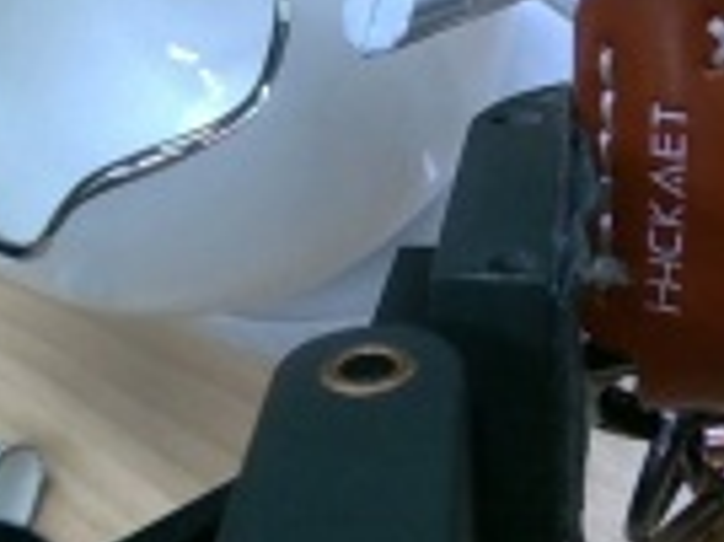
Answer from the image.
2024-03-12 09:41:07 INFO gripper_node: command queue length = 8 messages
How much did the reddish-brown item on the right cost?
Can't tell from the photo
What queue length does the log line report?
8 messages
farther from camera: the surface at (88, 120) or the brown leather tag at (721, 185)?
the surface at (88, 120)
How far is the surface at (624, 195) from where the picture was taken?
about 8.9 cm
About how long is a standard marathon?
A marathon is about 42.2 kilometres long.
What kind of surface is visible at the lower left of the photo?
A light, wood-look surface
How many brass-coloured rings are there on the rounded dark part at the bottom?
There is one brass-coloured ring.
